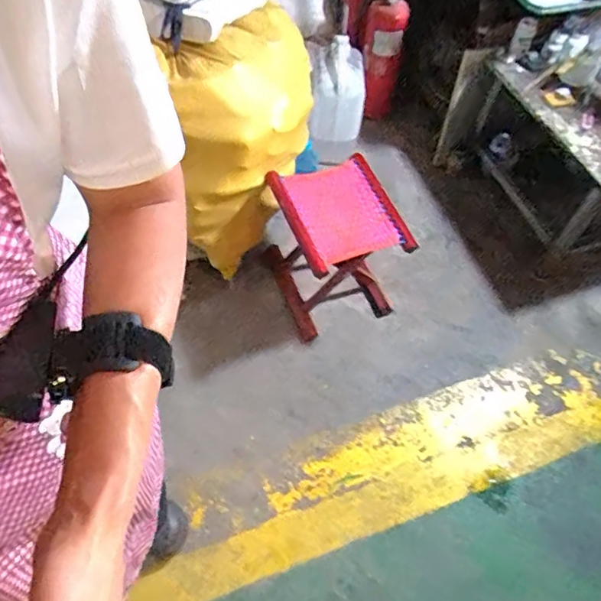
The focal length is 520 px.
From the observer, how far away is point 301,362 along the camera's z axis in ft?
4.418

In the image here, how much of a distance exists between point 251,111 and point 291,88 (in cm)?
15.4

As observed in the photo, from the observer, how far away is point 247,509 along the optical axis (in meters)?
1.144

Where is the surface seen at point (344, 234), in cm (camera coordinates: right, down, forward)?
(10.3, -15.5, 121.3)

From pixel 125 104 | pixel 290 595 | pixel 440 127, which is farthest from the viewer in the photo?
pixel 440 127

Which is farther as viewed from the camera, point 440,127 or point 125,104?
point 440,127

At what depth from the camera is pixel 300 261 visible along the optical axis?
142.8 centimetres

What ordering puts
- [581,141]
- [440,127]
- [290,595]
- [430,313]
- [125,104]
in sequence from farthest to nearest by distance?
1. [440,127]
2. [430,313]
3. [581,141]
4. [290,595]
5. [125,104]

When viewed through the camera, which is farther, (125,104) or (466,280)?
(466,280)

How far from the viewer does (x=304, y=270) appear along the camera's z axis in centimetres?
141.1

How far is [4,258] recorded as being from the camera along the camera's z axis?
24.2 centimetres

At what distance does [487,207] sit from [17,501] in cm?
146.8

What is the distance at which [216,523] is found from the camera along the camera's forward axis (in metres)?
1.129

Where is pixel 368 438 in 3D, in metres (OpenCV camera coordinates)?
(0.161, 0.325, 1.222)

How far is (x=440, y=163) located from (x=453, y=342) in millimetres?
621

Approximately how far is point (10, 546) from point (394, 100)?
1.575 meters

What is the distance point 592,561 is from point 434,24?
139.0 centimetres

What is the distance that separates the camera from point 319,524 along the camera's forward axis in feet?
3.690

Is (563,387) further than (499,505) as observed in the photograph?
Yes

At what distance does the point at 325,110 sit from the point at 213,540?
45.44 inches

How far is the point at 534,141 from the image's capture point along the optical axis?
4.457 ft

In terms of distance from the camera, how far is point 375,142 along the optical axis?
1.684 m

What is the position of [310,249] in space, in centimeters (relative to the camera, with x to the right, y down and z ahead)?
(2.1, -11.0, 111.7)
